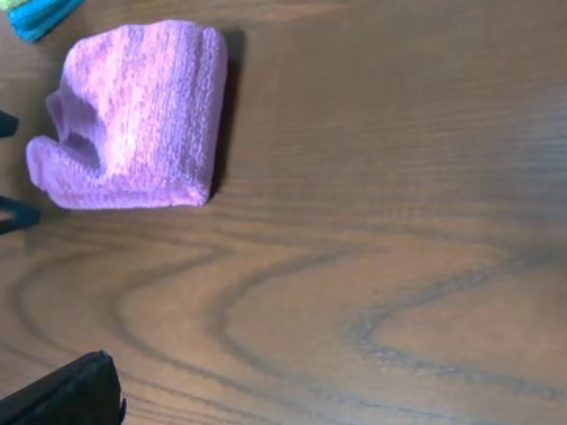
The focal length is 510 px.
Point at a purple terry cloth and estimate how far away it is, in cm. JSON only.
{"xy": [135, 102], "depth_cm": 34.5}
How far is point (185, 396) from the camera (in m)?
0.30
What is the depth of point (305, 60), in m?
0.35
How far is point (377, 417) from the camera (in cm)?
24.5
